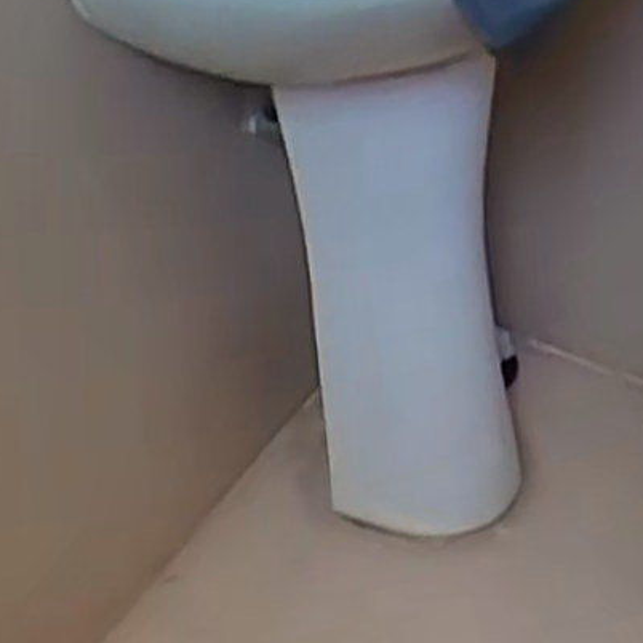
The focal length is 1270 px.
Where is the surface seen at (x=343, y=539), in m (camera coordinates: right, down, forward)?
(0.027, 0.275, 1.585)

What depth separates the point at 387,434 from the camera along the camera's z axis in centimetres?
174.9

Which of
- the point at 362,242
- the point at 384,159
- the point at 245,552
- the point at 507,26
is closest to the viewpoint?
the point at 507,26

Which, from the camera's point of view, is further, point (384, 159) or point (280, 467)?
point (280, 467)

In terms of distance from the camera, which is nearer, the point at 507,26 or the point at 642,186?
the point at 507,26

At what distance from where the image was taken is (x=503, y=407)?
178.3 centimetres

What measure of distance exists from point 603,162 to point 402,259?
0.838 ft

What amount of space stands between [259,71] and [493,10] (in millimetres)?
254

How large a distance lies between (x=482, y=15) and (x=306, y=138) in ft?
1.192

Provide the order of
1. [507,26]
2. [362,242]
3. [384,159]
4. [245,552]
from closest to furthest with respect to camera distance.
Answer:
[507,26] → [384,159] → [362,242] → [245,552]

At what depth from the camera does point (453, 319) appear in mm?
1598

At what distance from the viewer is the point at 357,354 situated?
5.287 ft

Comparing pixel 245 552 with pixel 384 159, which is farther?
pixel 245 552

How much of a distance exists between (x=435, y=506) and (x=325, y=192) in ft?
2.357

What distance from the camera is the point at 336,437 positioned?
1.726 metres

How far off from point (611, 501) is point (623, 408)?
0.120m

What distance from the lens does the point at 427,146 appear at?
126.8 centimetres

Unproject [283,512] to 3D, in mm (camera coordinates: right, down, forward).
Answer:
(-48, 242, 1600)

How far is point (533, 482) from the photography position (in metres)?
1.593

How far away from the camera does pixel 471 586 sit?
61.48 inches

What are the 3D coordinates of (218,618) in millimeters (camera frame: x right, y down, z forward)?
(-123, 354, 1510)

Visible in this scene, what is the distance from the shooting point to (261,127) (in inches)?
55.86

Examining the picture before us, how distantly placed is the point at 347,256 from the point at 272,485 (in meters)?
0.356
